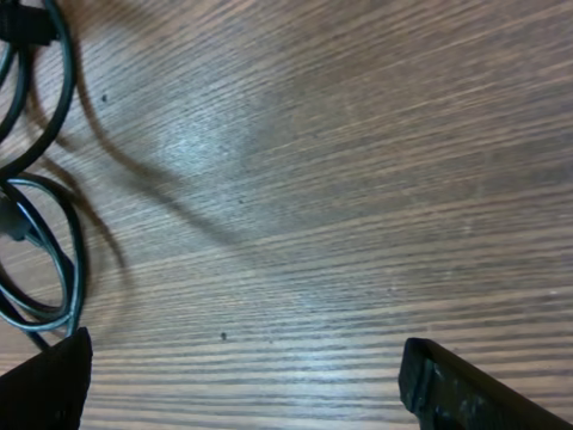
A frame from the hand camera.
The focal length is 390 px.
What depth would a depth sensor at the camera report for point x=404, y=220?
Options: 0.263 m | 0.136 m
0.136 m
Distance of point x=464, y=23 from the lens?
Options: 0.223 m | 0.114 m | 0.059 m | 0.435 m
0.114 m
From the camera, how far is point x=111, y=29?
Options: 0.415 m | 0.159 m | 0.257 m
0.159 m
Depth ordering question: point x=493, y=110 in front of point x=266, y=335 relative to the camera?
Options: Yes | No
Yes
farther from camera: point x=67, y=300 or point x=193, y=262?
Options: point x=67, y=300 | point x=193, y=262
point x=67, y=300
